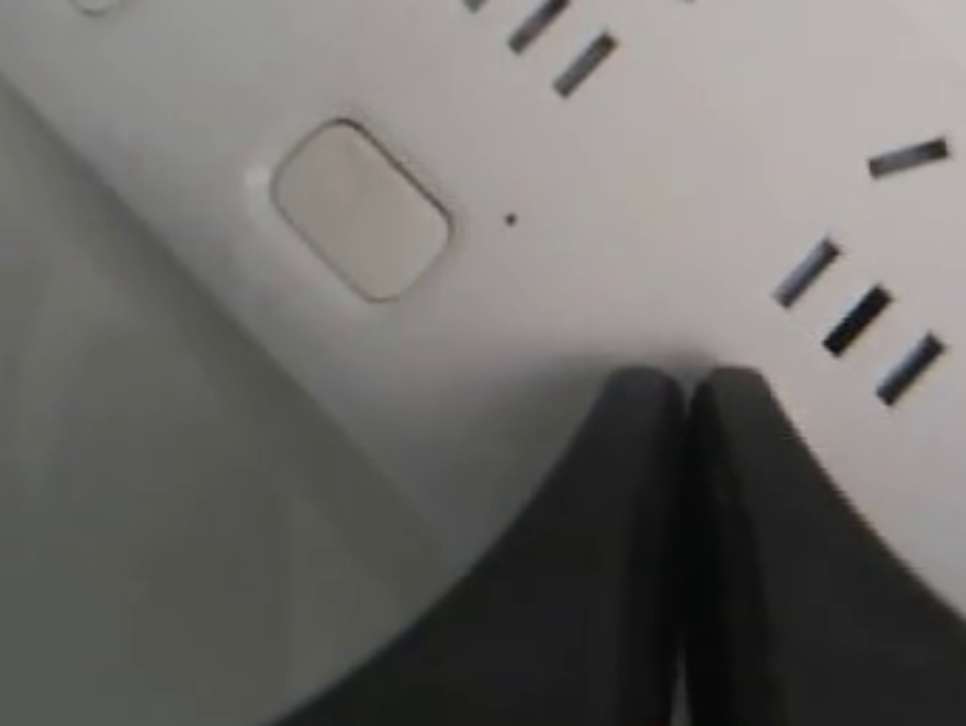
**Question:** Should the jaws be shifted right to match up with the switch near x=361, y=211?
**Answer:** no

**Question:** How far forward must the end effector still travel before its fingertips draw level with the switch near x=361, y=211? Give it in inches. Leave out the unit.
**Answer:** 0.8

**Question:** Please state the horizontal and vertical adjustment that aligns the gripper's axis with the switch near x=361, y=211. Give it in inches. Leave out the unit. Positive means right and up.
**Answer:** -1.2, 0.9

